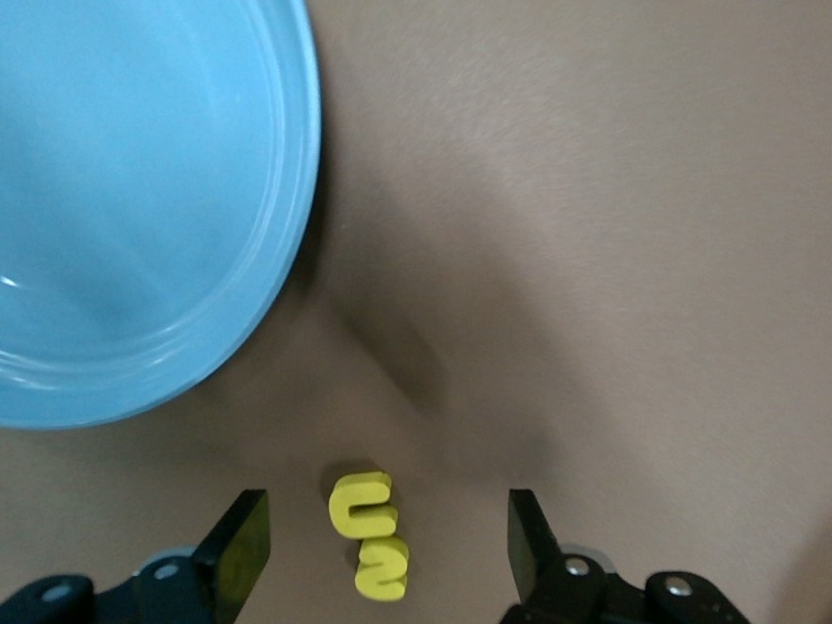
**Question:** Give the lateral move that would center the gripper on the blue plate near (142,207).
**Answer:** 81 millimeters left.

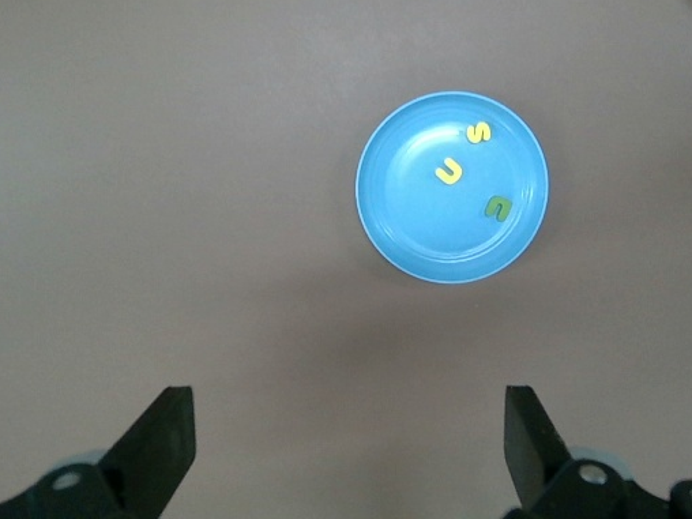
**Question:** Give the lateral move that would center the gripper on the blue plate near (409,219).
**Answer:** 36 millimeters right.

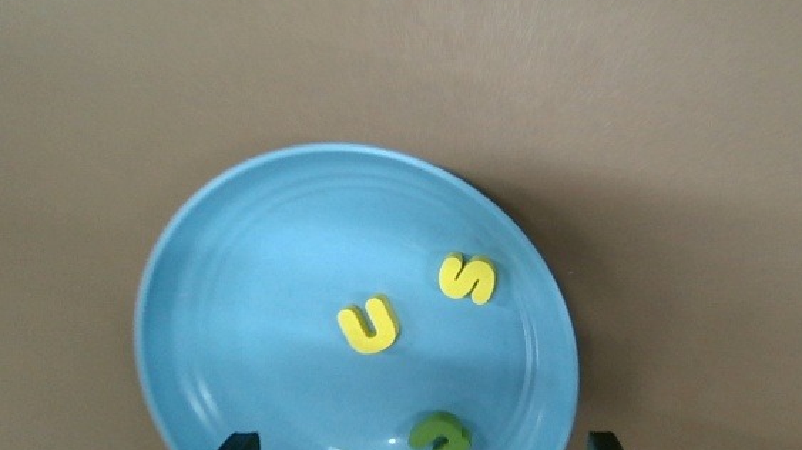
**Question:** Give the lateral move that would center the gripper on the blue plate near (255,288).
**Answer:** 84 millimeters left.

